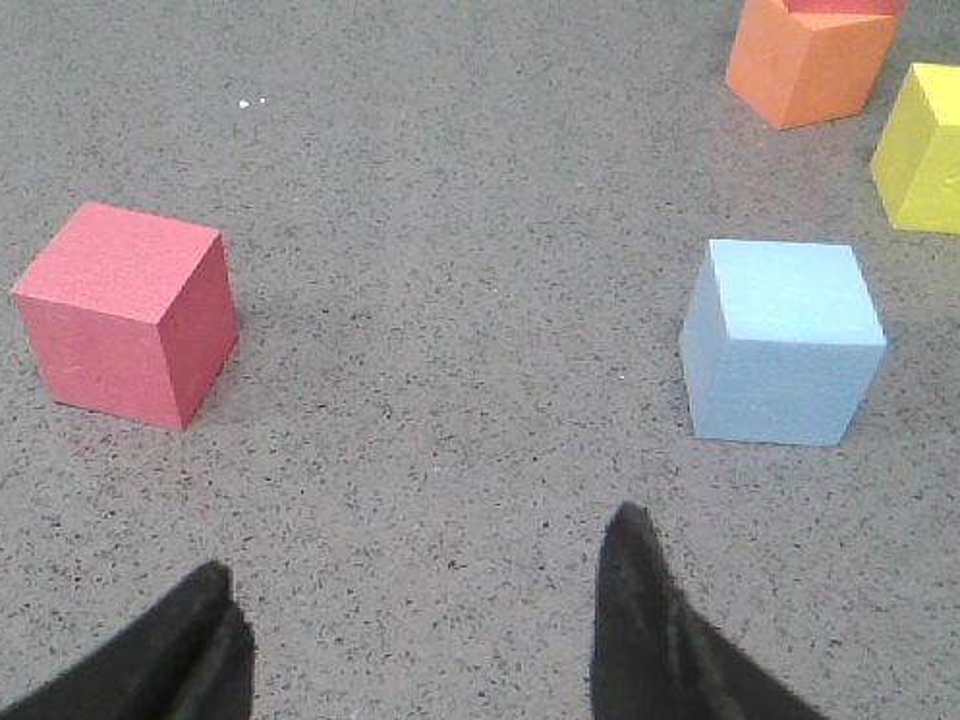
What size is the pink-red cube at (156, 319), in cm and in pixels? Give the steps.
Real size ≈ 9.4 cm
Opposite edges: (13, 286), (235, 338)
Size in pixels = √((235 − 13)² + (338 − 286)²) = 228 px
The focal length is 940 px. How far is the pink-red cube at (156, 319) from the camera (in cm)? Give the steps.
Depth = focal length × real size / size in pixels = 940 × 9.4 / 228 = 38.8 cm
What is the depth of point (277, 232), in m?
0.488
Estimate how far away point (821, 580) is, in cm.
35.2
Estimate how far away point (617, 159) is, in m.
0.540
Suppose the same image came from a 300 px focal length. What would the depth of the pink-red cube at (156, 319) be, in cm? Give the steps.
Depth = focal length × real size / size in pixels = 300 × 9.4 / 228 = 12.4 cm
